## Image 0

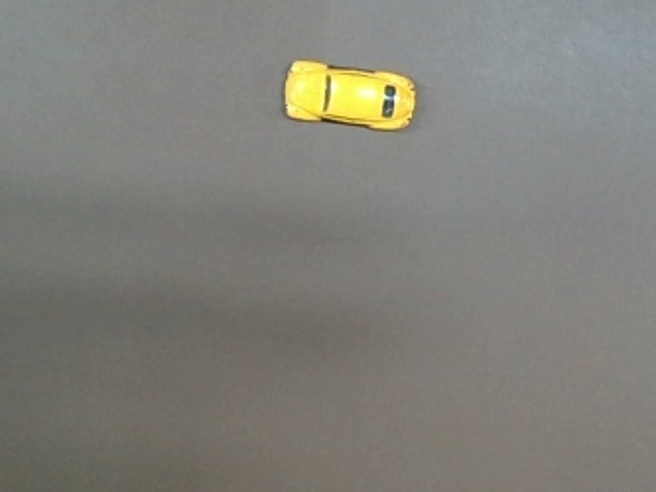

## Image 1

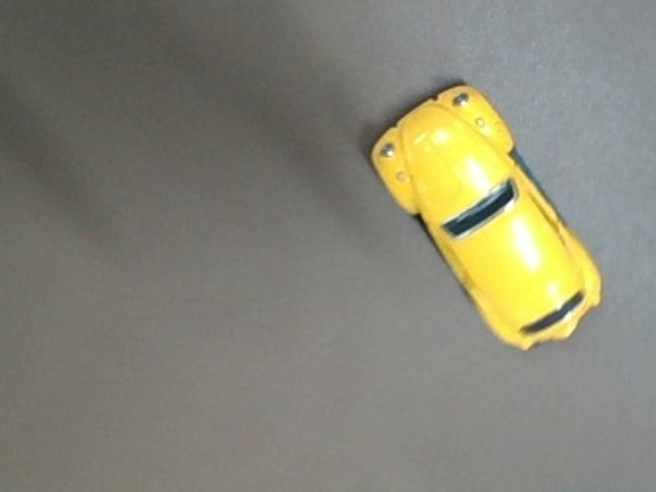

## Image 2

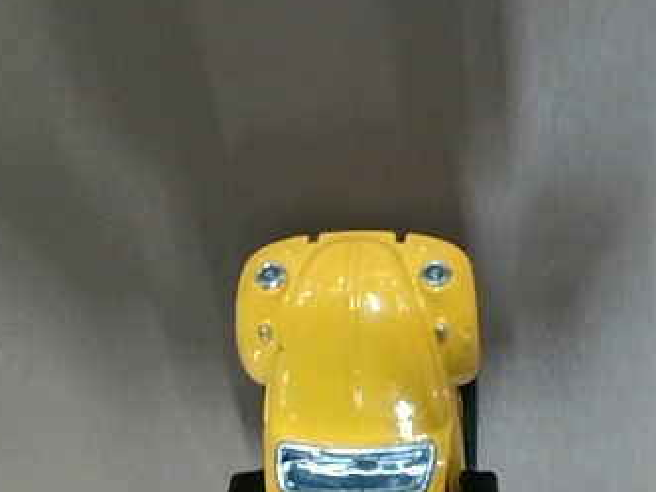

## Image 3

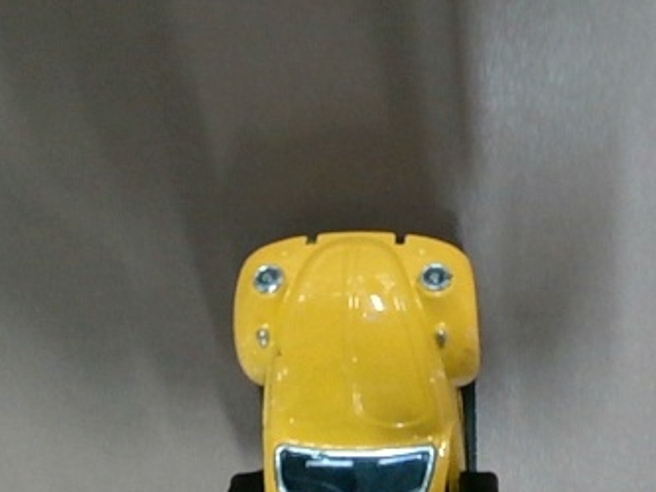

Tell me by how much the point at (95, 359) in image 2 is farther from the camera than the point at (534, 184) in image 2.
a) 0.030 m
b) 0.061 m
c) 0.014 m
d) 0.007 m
a) 0.030 m
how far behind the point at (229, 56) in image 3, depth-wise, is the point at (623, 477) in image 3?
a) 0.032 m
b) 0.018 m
a) 0.032 m
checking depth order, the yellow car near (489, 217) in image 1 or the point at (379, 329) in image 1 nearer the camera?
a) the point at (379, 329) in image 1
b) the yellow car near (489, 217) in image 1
b) the yellow car near (489, 217) in image 1
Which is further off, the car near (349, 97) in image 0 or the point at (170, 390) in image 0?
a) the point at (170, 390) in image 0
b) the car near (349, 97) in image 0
a) the point at (170, 390) in image 0
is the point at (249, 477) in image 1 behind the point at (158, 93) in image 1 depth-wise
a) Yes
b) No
a) Yes
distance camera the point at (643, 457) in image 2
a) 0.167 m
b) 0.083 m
a) 0.167 m
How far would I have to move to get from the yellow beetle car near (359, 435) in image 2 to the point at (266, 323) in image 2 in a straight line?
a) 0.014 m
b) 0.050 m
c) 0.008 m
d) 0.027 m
d) 0.027 m
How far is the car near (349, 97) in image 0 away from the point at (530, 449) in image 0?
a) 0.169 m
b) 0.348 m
b) 0.348 m
